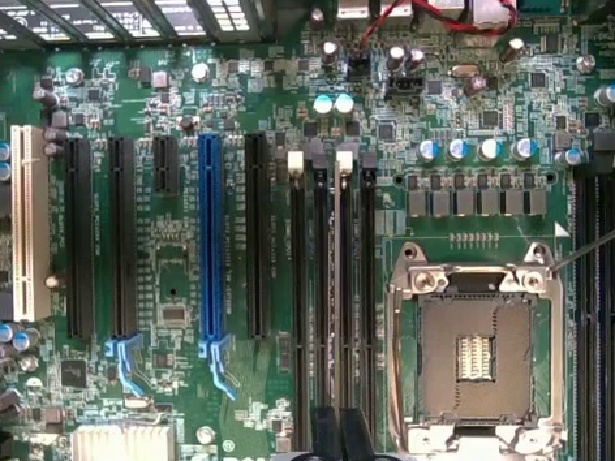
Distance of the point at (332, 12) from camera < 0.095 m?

no

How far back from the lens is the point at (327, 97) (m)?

0.231 m

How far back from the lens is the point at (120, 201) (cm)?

22.7 cm

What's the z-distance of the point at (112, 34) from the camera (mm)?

221 mm

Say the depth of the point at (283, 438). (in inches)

9.1 in

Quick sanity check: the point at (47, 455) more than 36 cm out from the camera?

no

